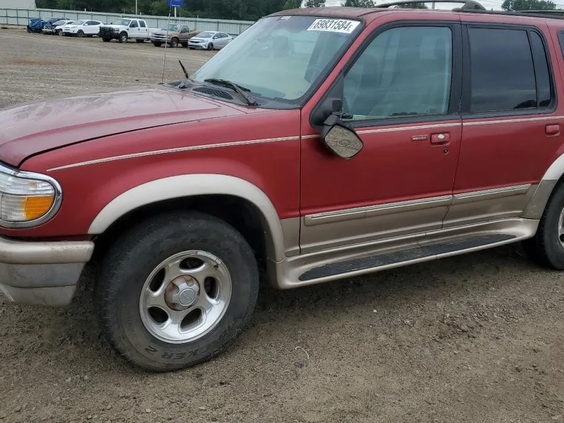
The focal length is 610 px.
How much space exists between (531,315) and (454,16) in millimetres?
2113

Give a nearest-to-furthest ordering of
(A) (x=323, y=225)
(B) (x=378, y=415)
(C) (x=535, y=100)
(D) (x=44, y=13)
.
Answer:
(B) (x=378, y=415)
(A) (x=323, y=225)
(C) (x=535, y=100)
(D) (x=44, y=13)

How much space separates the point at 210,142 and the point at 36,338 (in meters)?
1.61

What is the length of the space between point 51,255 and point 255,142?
115 cm

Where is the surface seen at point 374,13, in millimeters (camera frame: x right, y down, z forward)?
(592, -1275, 3851)

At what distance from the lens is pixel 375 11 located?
3945 mm

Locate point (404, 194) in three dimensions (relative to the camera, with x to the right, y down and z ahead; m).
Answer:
(0.78, -0.11, 3.84)

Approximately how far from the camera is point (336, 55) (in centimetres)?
357

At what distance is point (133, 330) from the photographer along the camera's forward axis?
10.3 feet

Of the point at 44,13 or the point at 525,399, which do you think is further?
the point at 44,13

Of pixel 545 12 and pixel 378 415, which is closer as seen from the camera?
pixel 378 415

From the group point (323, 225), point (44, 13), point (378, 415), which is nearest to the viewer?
point (378, 415)

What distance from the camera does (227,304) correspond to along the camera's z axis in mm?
3398

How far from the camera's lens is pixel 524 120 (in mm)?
4242

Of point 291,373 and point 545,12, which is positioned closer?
point 291,373

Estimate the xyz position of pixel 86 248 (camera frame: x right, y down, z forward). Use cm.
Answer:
(-92, 17, 294)

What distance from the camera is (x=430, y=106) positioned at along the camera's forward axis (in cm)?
390

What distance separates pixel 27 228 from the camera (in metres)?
2.88

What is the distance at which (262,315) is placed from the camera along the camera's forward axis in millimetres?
4044

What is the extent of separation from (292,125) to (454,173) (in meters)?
1.28

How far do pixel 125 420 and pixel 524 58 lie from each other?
11.6ft

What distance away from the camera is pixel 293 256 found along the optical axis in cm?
358

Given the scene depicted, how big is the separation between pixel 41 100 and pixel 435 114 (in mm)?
2553
